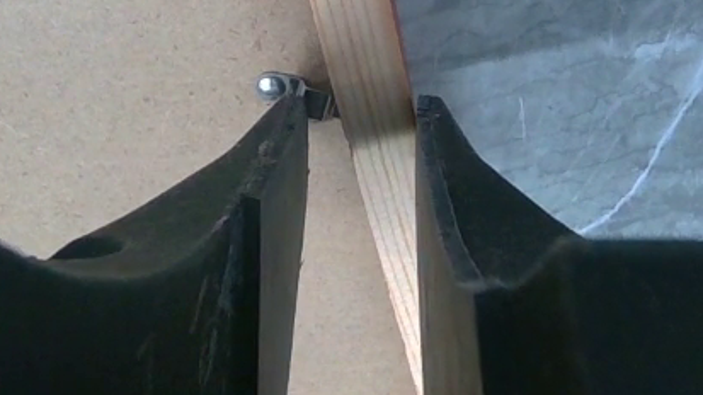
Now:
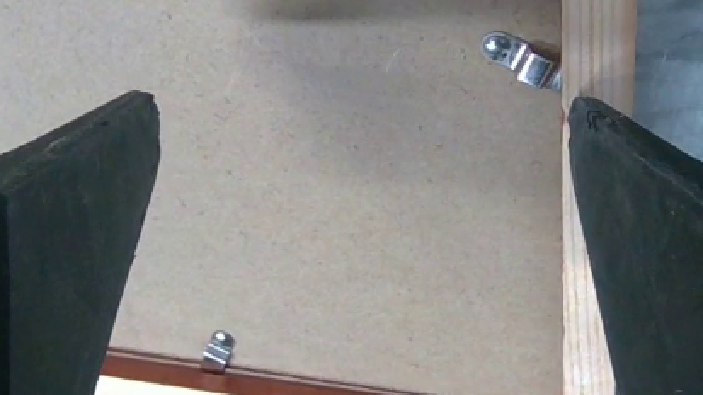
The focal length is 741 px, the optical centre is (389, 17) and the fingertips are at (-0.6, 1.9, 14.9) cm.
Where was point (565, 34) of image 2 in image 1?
[330, 63]
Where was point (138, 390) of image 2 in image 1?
out of view
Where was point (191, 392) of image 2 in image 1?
out of view
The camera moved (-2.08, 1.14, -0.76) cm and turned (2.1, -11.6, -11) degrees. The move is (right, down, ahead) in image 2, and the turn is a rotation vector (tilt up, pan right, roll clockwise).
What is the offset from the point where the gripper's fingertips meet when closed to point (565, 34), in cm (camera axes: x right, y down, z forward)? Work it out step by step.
Same point in image 1: (330, 63)
Lens distortion: small
With the camera's turn undone = (330, 63) rotated by (-2.1, 11.6, 11) degrees = (469, 93)
Shift in x = 469 - 565 = -96 px
Pixels from centre = 469 - 389 = 80 px
Depth = (focal length * move right - pixels from centre * move ahead) / shift = (741 * (-2.08) - 80 * (-0.76)) / (-96) = (-1541.28 - (-60.8)) / (-96) = -1480.48 / (-96) = 15.4 cm
Right of the camera = (x - centre x) * depth / focal length = (565 - 389) * 15.4 / 741 = 3.7 cm
Down from the camera = (y - centre y) * depth / focal length = (34 - 17) * 15.4 / 741 = 0.4 cm
From the fingertips = (right, down, depth) - fingertips = (3.7, 0.4, 15.4) - (-0.6, 1.9, 14.9) = (4.3, -1.5, 0.5) cm
Between the fingers? maybe
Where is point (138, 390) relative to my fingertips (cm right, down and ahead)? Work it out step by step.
Same point in image 1: out of view, so can't triangulate
Depth: about 24.1 cm
Right of the camera: about -8.2 cm
Down from the camera: about 12.3 cm
From the fingertips = (right, down, depth) - fingertips = (-8.2, 12.3, 24.1) - (-0.6, 1.9, 14.9) = (-7.6, 10.4, 9.2) cm
Between the fingers? no
